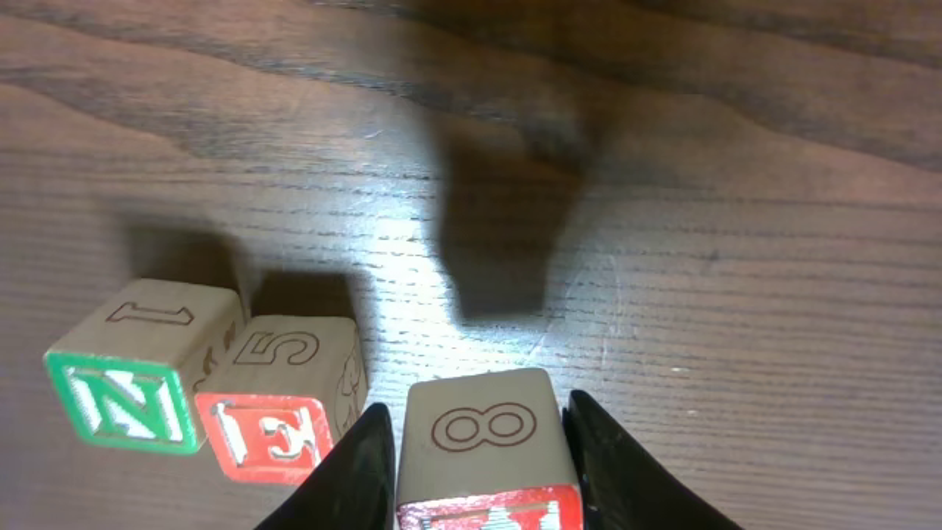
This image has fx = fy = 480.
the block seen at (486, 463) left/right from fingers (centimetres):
0.4 right
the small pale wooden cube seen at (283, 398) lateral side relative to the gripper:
left
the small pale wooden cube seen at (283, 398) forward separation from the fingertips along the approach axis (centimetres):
1.3
